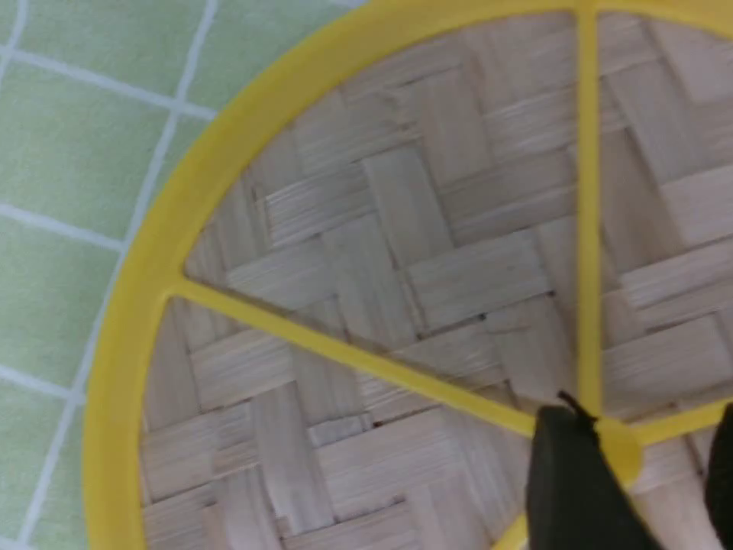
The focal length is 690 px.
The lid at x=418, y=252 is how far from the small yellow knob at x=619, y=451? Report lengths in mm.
63

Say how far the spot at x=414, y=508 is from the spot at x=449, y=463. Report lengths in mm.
13

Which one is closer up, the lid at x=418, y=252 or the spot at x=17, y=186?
lid at x=418, y=252

